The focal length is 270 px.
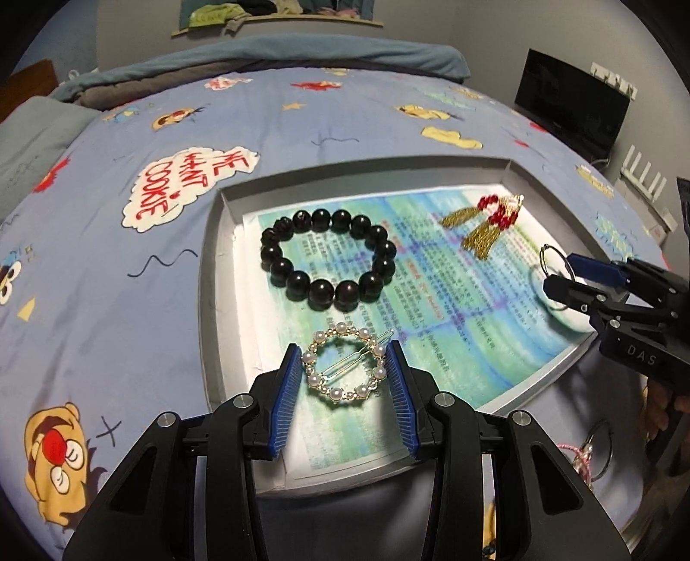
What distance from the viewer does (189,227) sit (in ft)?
0.593

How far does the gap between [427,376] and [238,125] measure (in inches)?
15.79

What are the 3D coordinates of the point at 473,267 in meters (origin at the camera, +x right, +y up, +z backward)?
(0.093, 0.013, -0.176)

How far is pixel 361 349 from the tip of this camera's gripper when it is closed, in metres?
0.009

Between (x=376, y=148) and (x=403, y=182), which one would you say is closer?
(x=403, y=182)

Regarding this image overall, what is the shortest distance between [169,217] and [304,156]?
0.153 m

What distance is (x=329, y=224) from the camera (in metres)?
0.191

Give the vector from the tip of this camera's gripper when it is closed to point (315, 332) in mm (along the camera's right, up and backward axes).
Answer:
(-16, 10, -10)

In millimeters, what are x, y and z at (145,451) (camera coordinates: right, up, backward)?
(-55, -46, -46)

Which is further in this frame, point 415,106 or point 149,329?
point 415,106

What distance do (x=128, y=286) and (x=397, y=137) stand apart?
13.52 inches

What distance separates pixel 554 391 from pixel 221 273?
0.217 meters

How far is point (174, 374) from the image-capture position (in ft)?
0.380

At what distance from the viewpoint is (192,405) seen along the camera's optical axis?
109 mm

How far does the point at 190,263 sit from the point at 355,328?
0.121 m

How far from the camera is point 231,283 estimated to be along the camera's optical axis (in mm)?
153

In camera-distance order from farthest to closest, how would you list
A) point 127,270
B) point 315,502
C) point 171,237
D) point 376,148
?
point 376,148
point 171,237
point 127,270
point 315,502

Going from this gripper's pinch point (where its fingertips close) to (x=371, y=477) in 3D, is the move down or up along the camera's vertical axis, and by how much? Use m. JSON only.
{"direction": "down", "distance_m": 0.030}

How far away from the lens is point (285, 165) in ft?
0.800

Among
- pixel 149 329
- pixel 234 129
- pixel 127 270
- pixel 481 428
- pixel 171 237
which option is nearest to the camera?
pixel 481 428

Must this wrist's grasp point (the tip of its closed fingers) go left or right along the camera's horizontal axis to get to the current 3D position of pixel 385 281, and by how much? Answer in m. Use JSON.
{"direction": "right", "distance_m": 0.026}

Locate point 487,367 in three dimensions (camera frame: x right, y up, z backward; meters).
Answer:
(0.081, -0.047, -0.131)

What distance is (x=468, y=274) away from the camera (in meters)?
0.172

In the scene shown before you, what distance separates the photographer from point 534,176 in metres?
0.208

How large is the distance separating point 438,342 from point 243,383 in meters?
0.106

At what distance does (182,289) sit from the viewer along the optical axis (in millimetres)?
148

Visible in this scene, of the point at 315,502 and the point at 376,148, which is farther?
the point at 376,148
